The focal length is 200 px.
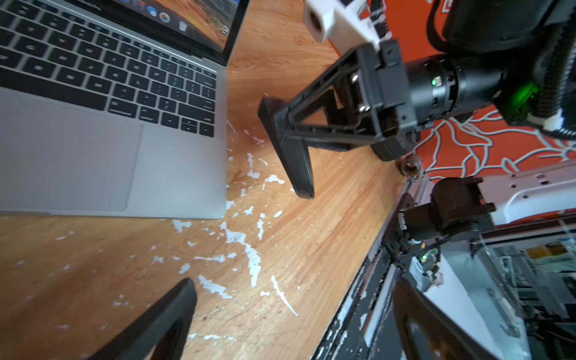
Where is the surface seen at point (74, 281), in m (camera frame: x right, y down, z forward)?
(-0.155, 0.072, 0.144)

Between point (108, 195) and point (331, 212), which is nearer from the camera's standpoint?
point (108, 195)

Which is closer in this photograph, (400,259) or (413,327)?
(413,327)

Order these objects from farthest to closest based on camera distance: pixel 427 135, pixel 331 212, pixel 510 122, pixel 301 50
pixel 427 135 → pixel 301 50 → pixel 331 212 → pixel 510 122

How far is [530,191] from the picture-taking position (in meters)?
0.28

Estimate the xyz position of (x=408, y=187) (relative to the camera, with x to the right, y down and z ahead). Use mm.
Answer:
(309, 32, 533)

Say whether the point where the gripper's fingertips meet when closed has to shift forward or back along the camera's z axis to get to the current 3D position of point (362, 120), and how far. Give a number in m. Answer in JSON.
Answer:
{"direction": "forward", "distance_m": 0.050}

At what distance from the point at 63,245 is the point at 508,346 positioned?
34.01 inches

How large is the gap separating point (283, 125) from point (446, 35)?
0.15m

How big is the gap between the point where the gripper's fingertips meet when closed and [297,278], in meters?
0.17

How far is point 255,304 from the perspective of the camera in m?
0.21

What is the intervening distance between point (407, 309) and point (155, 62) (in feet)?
1.03

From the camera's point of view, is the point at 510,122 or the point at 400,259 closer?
the point at 510,122

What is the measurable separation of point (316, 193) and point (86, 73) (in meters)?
0.30

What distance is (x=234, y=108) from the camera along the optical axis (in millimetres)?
295

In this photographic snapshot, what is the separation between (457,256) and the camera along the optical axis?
0.53 meters

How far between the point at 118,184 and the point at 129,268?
0.217 ft

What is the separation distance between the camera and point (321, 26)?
18.6 centimetres

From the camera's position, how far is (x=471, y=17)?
14.3cm

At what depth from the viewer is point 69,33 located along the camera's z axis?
198 millimetres

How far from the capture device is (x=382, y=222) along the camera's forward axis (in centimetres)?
39.7

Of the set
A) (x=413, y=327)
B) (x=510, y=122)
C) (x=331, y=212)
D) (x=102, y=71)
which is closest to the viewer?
(x=413, y=327)

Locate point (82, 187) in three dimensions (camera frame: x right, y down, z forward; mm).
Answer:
(-166, 10, 160)

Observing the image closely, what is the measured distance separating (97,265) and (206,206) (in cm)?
8.7

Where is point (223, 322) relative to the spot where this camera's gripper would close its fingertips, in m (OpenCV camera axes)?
(-0.062, 0.077, 0.089)

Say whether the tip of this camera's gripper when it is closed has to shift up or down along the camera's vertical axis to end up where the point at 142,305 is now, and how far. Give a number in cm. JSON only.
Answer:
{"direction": "down", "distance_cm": 4.7}

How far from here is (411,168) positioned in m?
0.54
